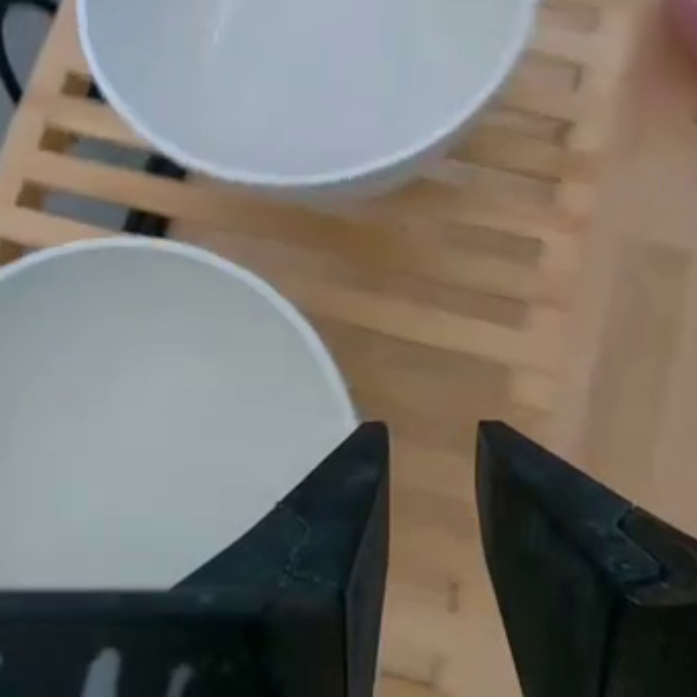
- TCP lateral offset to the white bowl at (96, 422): Left 10 cm
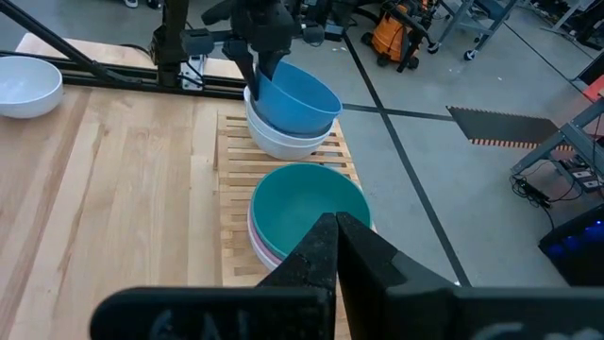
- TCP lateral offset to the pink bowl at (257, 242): Left 6 cm
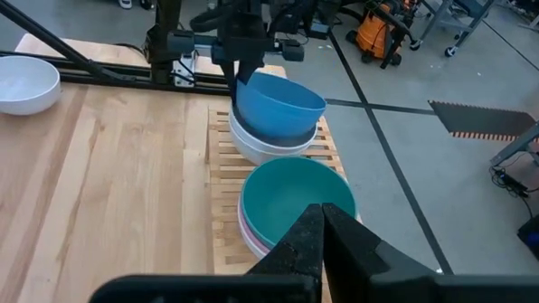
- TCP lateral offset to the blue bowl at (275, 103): Left 3 cm
